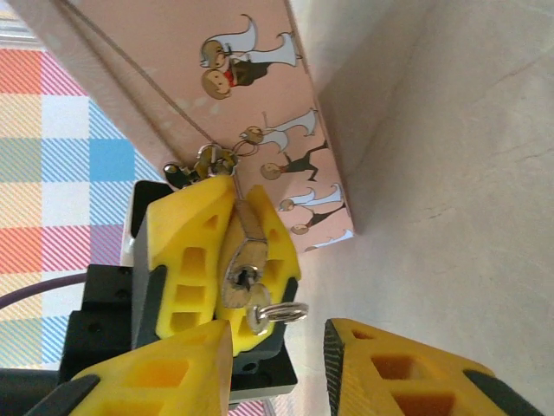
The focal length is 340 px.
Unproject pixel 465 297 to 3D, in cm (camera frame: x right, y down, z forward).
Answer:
(8.4, 3.9, 14.8)

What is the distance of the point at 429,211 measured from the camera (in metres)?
0.170

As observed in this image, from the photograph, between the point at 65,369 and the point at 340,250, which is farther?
the point at 340,250

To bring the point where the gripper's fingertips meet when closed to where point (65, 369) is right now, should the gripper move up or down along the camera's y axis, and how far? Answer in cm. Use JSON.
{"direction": "down", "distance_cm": 2.8}

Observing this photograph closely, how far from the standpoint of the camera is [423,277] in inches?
6.95

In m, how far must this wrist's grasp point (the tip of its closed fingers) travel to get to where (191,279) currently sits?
0.039

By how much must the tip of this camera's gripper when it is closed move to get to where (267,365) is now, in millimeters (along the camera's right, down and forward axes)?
(-4, 36, 61)

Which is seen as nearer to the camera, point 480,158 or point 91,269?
point 480,158

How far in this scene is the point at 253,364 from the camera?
14.4 centimetres

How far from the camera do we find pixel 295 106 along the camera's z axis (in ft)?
0.477

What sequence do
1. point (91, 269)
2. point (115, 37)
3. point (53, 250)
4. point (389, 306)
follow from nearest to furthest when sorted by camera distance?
point (115, 37)
point (91, 269)
point (389, 306)
point (53, 250)

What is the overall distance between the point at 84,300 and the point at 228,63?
0.117 m

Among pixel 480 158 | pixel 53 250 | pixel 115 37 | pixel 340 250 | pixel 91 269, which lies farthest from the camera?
pixel 53 250

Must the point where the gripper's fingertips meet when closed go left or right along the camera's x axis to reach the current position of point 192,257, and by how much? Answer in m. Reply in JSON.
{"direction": "left", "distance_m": 0.029}

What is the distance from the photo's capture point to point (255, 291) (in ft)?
0.392

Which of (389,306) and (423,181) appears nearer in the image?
(423,181)

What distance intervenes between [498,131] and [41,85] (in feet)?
2.612

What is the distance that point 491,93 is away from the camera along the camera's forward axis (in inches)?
5.19

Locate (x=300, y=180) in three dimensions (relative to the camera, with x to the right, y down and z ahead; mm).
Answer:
(15, -15, 181)

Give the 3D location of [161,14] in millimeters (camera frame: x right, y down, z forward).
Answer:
(-37, -64, 110)

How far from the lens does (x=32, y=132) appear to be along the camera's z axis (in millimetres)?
661

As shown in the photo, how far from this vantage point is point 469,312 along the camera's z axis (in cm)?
14.6

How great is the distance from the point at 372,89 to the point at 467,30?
8.3 centimetres

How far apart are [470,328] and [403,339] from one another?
92 mm

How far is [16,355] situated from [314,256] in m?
0.636

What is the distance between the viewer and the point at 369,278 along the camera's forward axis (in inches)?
9.26

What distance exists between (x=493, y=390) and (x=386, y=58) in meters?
0.195
